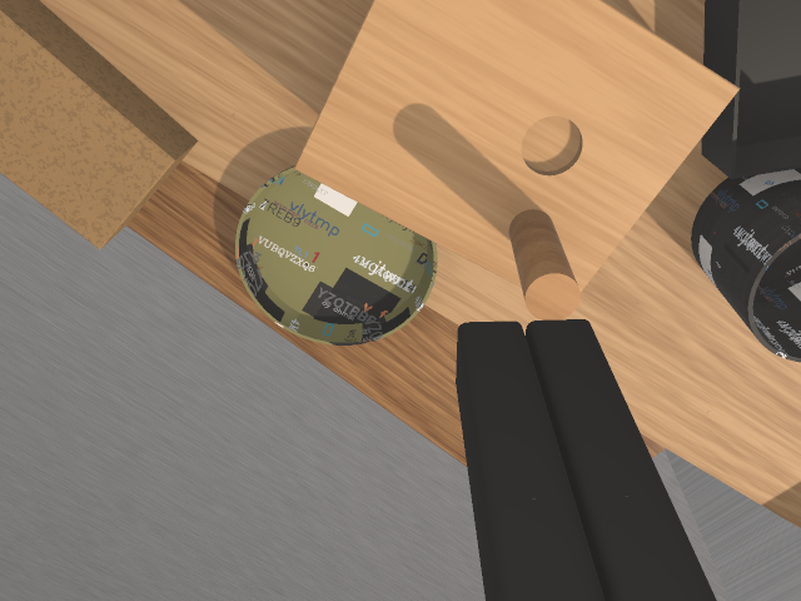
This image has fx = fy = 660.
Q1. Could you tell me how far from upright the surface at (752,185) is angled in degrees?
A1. 0

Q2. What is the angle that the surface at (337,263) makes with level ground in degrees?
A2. 0

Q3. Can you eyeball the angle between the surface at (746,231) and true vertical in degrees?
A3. 0

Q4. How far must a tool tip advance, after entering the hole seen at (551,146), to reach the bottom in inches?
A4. 0.2

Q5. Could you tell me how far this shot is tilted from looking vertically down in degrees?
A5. 29

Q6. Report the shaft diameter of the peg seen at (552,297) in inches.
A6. 0.7

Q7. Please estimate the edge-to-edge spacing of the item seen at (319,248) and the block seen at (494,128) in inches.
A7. 0.2

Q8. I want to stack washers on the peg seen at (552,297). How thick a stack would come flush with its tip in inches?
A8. 2.2

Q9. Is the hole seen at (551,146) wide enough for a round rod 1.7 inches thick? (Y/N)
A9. N.

